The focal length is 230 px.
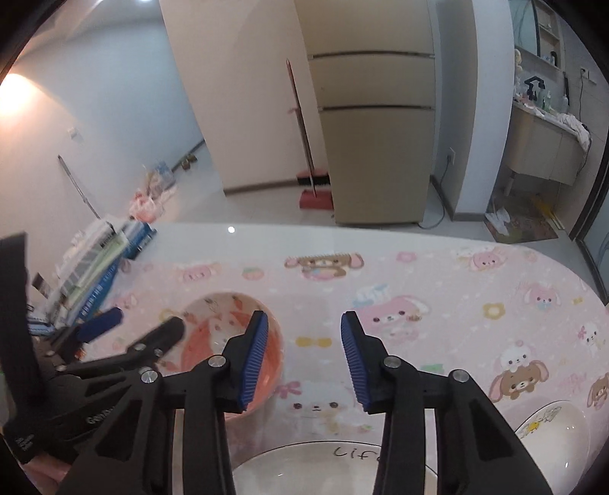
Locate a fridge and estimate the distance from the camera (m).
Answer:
(373,125), 0.863 m

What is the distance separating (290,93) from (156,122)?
2.140 m

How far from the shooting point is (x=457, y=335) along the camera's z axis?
197mm

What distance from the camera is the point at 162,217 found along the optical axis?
1902 millimetres

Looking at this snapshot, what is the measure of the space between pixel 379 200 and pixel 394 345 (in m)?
1.078

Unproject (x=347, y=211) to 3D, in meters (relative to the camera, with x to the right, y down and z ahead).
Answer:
(0.239, -0.248, 1.255)

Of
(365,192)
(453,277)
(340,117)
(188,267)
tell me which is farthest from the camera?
(365,192)

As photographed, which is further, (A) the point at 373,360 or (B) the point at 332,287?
(B) the point at 332,287

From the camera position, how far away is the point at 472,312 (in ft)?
0.685

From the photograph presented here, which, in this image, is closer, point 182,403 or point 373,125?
point 182,403

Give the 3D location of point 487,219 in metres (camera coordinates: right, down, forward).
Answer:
(1.214, -0.243, 1.186)

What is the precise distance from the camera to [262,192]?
1793 mm

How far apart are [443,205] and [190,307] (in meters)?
1.603

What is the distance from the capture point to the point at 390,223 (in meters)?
1.306

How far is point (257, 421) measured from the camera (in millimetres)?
179

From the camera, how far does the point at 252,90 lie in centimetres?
117.2

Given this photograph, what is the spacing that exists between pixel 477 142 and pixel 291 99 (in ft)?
3.573

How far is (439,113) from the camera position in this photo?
3.686ft
